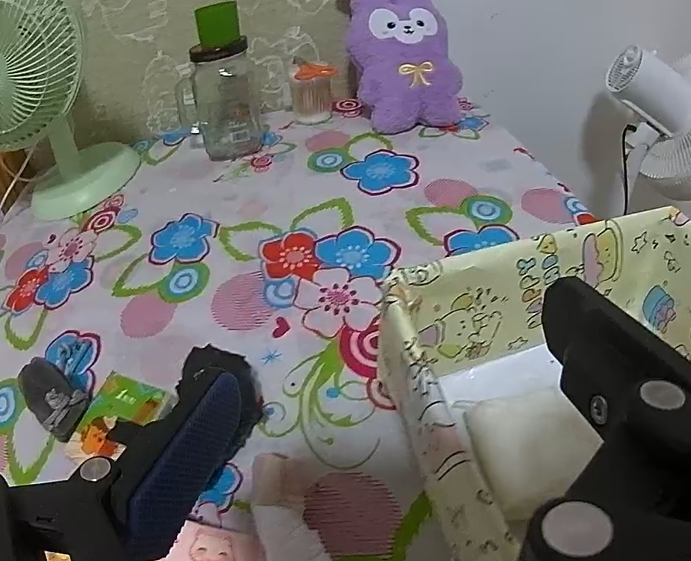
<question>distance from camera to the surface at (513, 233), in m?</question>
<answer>0.386 meters</answer>
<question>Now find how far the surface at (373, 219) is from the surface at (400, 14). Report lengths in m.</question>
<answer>0.305 meters</answer>
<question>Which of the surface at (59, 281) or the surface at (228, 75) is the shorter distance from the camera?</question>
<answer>The surface at (59, 281)</answer>
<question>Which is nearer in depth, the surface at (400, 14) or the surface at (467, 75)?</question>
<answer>The surface at (400, 14)</answer>
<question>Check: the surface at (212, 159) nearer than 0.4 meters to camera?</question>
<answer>No</answer>
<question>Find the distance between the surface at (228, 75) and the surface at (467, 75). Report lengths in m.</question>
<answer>0.394 meters</answer>
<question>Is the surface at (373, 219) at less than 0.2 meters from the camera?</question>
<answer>No</answer>
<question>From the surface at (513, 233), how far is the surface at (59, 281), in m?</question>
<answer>0.448 meters</answer>
